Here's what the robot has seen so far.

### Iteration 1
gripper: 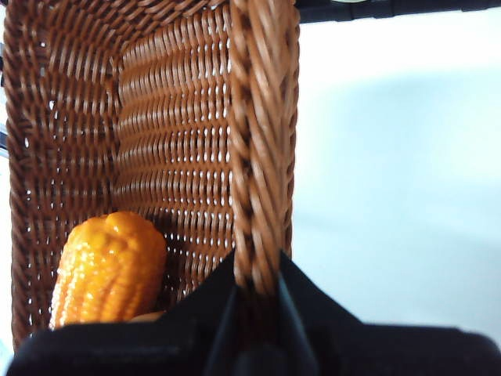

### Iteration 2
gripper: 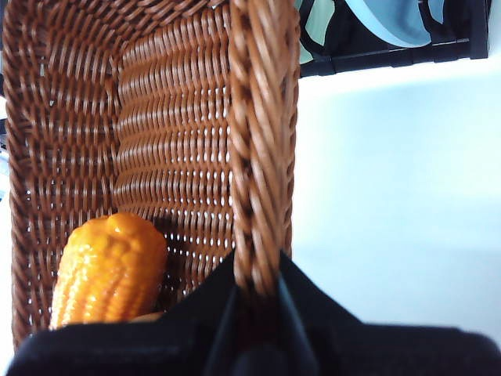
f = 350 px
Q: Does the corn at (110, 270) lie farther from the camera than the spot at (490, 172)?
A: No
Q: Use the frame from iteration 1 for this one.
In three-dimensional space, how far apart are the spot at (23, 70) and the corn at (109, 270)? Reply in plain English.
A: Best guess: 0.136 m.
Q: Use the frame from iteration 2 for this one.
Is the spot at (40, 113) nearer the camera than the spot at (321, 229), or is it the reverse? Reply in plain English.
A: That's the spot at (40, 113).
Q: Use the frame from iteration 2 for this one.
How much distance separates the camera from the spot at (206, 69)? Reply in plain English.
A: Maybe 0.198 m.
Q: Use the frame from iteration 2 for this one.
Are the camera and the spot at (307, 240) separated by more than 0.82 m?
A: No
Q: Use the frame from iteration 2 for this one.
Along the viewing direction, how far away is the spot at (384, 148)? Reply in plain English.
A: Looks like 0.390 m.
